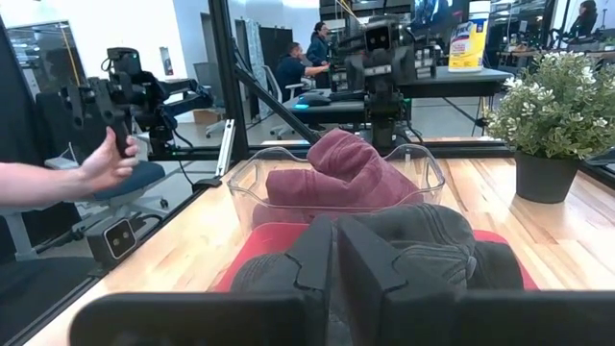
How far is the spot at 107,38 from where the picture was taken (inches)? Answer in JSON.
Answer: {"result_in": 137.7}
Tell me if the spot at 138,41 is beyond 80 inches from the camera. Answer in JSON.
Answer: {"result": true}
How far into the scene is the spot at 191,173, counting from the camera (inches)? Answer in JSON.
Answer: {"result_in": 32.4}
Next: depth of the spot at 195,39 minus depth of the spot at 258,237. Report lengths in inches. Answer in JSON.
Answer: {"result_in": 133.3}
